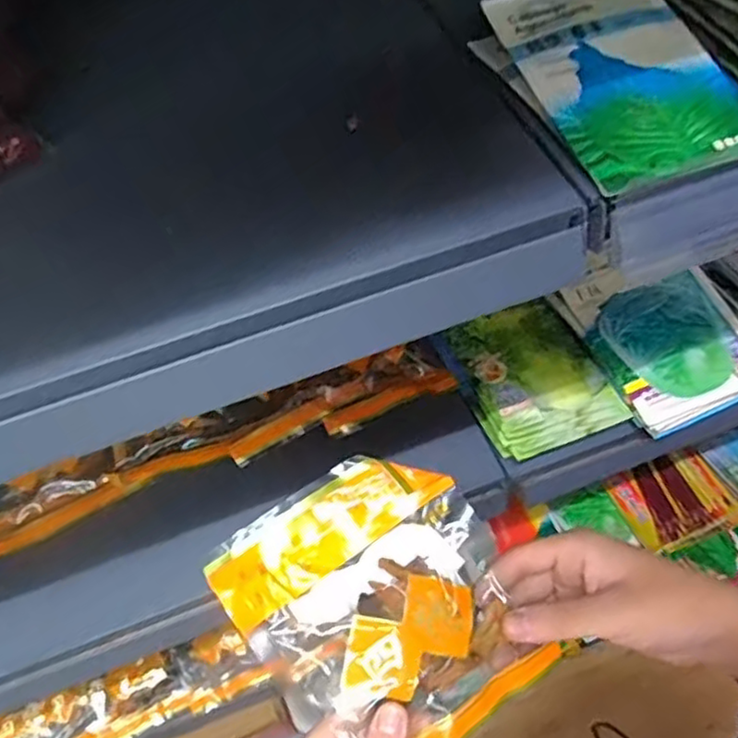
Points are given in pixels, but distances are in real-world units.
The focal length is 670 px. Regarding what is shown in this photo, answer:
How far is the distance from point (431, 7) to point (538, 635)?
0.372 metres

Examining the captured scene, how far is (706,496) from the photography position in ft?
3.019

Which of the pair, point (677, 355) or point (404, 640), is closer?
point (404, 640)

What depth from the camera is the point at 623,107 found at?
340 mm

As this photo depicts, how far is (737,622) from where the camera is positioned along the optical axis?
0.331 m

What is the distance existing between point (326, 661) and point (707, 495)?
774 millimetres

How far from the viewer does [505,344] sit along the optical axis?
2.099 feet

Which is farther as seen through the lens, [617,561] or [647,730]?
[647,730]

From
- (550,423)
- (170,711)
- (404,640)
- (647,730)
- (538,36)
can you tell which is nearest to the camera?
(404,640)

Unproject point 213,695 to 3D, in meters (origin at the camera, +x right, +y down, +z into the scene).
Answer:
(-0.193, 0.410, 0.816)

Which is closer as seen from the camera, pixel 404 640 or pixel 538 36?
pixel 404 640

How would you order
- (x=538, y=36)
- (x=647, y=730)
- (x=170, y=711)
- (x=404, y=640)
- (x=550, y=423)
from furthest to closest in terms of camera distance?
(x=647, y=730), (x=170, y=711), (x=550, y=423), (x=538, y=36), (x=404, y=640)

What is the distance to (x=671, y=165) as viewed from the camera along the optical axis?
32.1cm

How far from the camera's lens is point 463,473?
61.3 cm

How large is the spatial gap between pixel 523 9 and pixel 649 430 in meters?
0.362

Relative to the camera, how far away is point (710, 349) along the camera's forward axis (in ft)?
1.967

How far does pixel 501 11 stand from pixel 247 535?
0.313 m

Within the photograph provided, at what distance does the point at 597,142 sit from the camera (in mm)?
329

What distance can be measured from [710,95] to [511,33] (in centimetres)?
10.8

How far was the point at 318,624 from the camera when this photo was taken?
0.330m

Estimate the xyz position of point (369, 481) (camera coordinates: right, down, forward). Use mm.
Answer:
(0, 62, 358)

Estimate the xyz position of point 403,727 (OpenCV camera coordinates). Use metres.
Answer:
(0.017, 0.174, 0.314)

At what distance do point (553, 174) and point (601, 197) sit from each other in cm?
3.3
